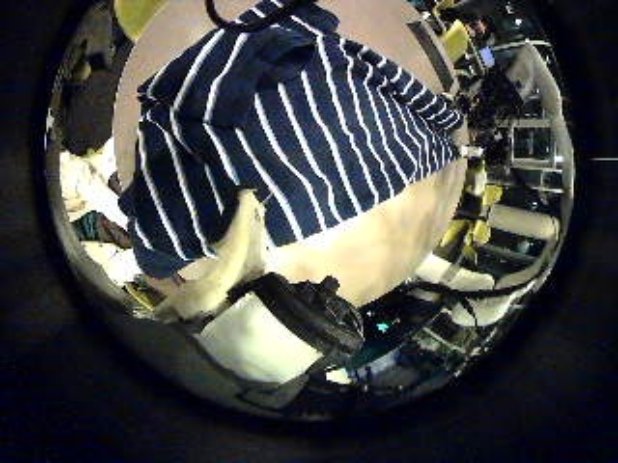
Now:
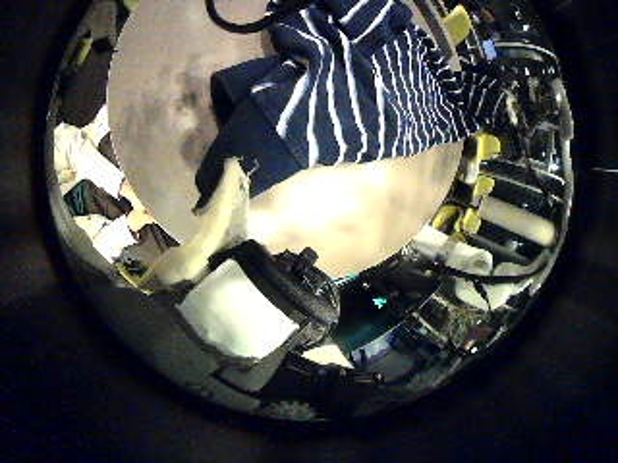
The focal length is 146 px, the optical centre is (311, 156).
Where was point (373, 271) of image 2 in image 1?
[377, 299]
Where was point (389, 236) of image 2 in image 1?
[389, 274]
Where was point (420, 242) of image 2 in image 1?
[423, 270]
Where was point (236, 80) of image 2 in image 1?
moved
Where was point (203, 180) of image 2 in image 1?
moved
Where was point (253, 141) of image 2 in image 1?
moved
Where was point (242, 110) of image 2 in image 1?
moved
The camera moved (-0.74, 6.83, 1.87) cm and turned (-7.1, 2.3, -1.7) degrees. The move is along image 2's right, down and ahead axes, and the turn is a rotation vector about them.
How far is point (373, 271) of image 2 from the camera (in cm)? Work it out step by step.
In image 1: (377, 299)
Lens distortion: too large to triangulate
Depth by eye ≈ 36.1 cm
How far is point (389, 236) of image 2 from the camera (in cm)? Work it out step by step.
In image 1: (389, 274)
Lens distortion: too large to triangulate
Depth by eye ≈ 25.5 cm
